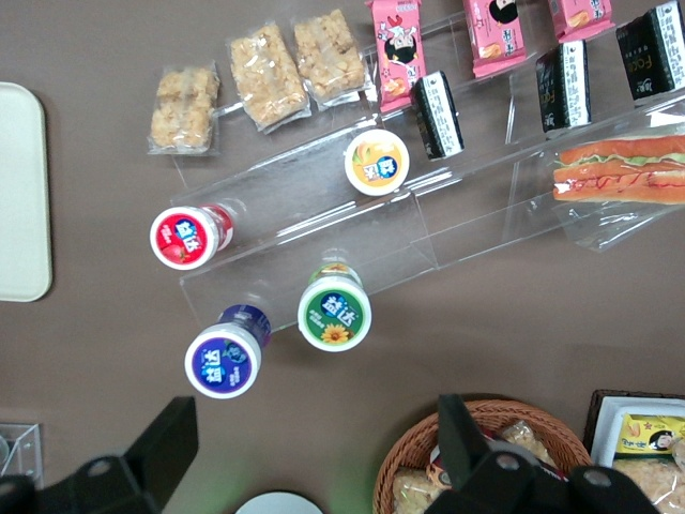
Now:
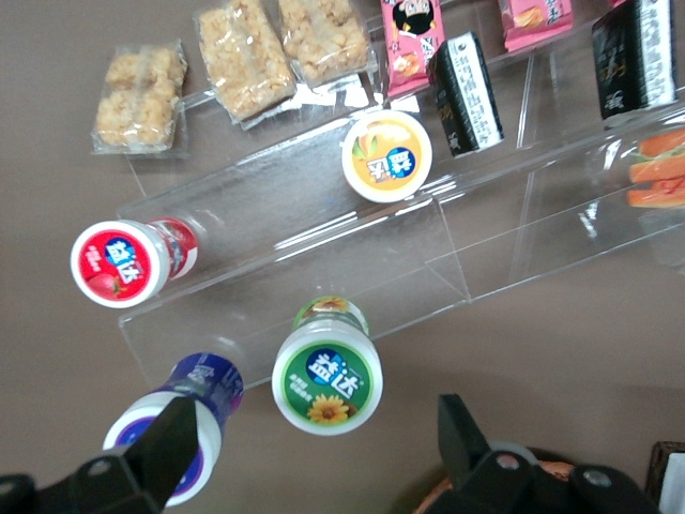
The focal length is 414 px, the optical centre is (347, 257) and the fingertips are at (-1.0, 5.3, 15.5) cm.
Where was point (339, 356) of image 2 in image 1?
[343, 298]
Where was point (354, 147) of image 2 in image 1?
[354, 155]
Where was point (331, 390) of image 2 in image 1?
[337, 320]
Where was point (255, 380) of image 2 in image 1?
[279, 326]
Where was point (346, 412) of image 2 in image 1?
[346, 336]
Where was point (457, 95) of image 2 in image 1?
[429, 117]
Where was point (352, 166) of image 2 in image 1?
[352, 169]
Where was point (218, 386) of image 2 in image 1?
[256, 325]
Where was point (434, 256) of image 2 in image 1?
[411, 235]
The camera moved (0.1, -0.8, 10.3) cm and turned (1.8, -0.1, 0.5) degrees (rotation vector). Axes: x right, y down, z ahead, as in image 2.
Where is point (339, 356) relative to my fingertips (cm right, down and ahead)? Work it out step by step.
Match in image 1: (343, 298)
Lens distortion: small
Without the rotation = (343, 298) rotated by (-1.8, 0.1, -0.5) degrees = (344, 311)
Disparity in y = 311 − 356 = -45 px
Pixels from centre = 311 − 257 = 54 px
Depth = (focal length × move down − pixels from centre × move ahead) ÷ disparity = (414 × (-0.8) − 54 × 10.3) ÷ (-45) = (-331.2 − 556.2) ÷ (-45) = -887.4 ÷ (-45) = 19.7 cm
Right of the camera = (x − centre x) × depth ÷ focal length = (339 − 347) × 19.7 ÷ 414 = -0.4 cm
Down from the camera = (y − centre y) × depth ÷ focal length = (356 − 257) × 19.7 ÷ 414 = 4.7 cm
Offset = (right, down, depth) − fingertips = (-0.4, 4.7, 19.7) − (-1.0, 5.3, 15.5) = (0.6, -0.6, 4.2) cm
Between the fingers? no
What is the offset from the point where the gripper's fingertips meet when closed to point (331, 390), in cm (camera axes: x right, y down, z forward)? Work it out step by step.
Match in image 1: (337, 320)
Lens distortion: small
Without the rotation = (337, 320) rotated by (-1.8, 0.1, -0.5) degrees = (338, 333)
Disparity in y = 333 − 390 = -57 px
Pixels from centre = 333 − 257 = 76 px
Depth = (focal length × move down − pixels from centre × move ahead) ÷ disparity = (414 × (-0.8) − 76 × 10.3) ÷ (-57) = (-331.2 − 782.8) ÷ (-57) = -1114 ÷ (-57) = 19.5 cm
Right of the camera = (x − centre x) × depth ÷ focal length = (331 − 347) × 19.5 ÷ 414 = -0.8 cm
Down from the camera = (y − centre y) × depth ÷ focal length = (390 − 257) × 19.5 ÷ 414 = 6.3 cm
Offset = (right, down, depth) − fingertips = (-0.8, 6.3, 19.5) − (-1.0, 5.3, 15.5) = (0.2, 1.0, 4.0) cm
Between the fingers? no
